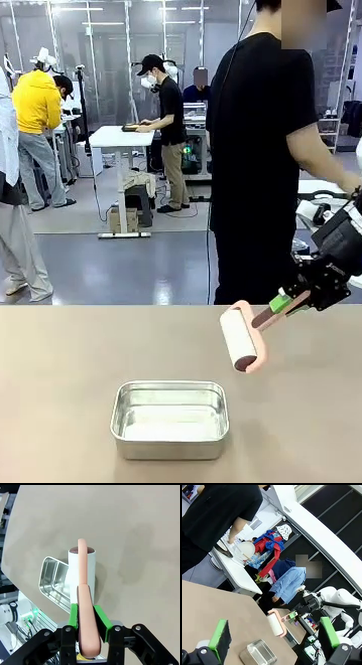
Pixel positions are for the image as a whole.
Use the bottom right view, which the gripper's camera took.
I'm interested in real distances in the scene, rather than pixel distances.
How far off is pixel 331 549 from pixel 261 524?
7.249ft

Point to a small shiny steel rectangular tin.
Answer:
(259, 657)

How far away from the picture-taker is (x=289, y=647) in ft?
3.567

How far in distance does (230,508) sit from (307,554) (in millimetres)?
3618

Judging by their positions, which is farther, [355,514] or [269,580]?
[355,514]

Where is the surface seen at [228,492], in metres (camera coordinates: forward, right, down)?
(1.073, -0.321, -0.611)

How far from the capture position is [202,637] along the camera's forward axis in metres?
0.459

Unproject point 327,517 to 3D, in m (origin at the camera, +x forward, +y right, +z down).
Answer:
(4.292, 1.576, -1.657)

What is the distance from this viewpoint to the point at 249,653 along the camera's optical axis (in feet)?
1.707

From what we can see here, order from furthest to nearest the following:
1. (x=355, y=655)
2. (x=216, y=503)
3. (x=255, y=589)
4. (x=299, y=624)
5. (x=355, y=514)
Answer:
1. (x=355, y=514)
2. (x=299, y=624)
3. (x=255, y=589)
4. (x=216, y=503)
5. (x=355, y=655)

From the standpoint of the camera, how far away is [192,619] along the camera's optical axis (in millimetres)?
490

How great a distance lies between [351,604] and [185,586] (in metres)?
0.769

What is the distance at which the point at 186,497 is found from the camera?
4.671m

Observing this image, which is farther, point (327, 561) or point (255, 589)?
point (327, 561)

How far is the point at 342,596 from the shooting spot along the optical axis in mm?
765

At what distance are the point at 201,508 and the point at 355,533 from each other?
4.101m

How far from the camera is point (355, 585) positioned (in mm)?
3886

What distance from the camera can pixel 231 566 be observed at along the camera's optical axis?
150.7 centimetres
